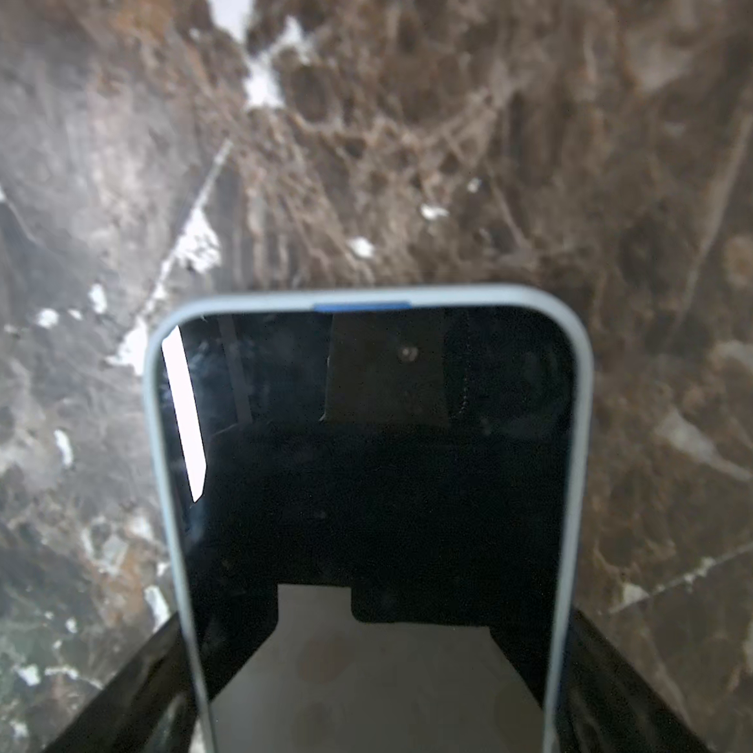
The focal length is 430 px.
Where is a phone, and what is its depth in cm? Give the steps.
Pixel: (370, 429)
Endpoints: (166, 530), (579, 530)
Apparent size = 579 - 166 = 413 px
Real size ≈ 8.4 cm
Depth = focal length * real size / apparent size = 430 * 8.4 / 413 = 8.7 cm
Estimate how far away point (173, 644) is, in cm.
8.2
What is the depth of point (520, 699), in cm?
9.6
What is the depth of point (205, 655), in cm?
9.4
